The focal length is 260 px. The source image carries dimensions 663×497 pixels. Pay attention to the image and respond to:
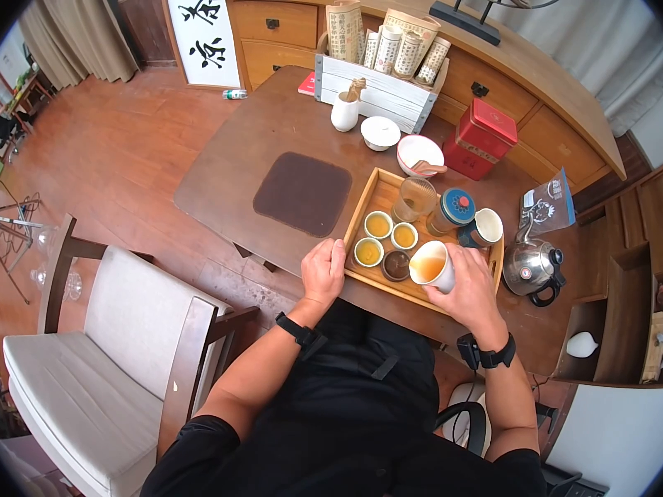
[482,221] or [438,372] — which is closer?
[482,221]

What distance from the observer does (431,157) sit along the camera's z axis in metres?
0.542

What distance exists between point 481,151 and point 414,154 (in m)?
0.165

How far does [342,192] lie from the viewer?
0.552m

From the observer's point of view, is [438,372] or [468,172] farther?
[438,372]

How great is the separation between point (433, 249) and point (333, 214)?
0.723 feet

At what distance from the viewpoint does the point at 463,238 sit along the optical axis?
19.52 inches

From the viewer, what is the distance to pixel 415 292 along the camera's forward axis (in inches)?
19.53

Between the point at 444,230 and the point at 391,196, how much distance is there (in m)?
0.138

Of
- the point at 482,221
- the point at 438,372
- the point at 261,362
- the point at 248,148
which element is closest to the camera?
the point at 261,362

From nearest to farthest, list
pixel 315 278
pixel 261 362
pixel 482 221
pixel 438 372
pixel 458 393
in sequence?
pixel 261 362 < pixel 315 278 < pixel 482 221 < pixel 458 393 < pixel 438 372

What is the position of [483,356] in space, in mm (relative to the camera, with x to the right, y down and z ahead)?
(242, 174, 329)

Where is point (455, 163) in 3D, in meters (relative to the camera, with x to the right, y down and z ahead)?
(0.310, -0.211, 0.560)

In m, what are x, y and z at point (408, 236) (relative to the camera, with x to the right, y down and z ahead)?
(0.160, -0.026, 0.519)

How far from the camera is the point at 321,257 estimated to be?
17.37 inches

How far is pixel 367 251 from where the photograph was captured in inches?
19.84

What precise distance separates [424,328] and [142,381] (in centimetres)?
87.5

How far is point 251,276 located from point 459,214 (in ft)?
2.993

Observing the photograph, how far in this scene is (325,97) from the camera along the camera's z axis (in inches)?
23.39

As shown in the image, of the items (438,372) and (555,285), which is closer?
(555,285)

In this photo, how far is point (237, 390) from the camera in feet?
1.067

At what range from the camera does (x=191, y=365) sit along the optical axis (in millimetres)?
457

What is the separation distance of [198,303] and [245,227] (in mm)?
200
